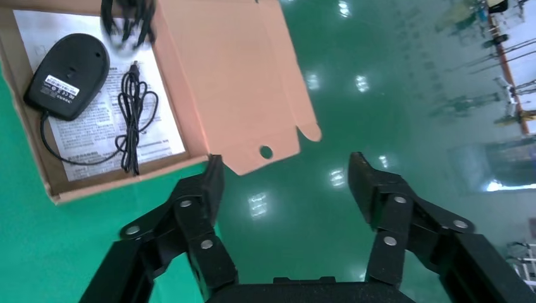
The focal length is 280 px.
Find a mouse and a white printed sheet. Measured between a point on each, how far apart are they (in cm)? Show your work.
Mouse: at (66, 76), depth ≈ 31.4 cm
White printed sheet: at (95, 120), depth ≈ 34.2 cm
Gap in the image plane ≈ 5.0 cm
Depth gap = 34.2 − 31.4 = 2.8 cm
Distance = √(gap in the image plane² + depth gap²) = √(5.0² + 2.8²) = 5.7 cm
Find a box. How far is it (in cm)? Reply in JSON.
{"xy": [234, 81], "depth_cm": 42.2}
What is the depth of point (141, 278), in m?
0.088
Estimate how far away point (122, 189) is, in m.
0.349
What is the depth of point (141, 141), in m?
0.374
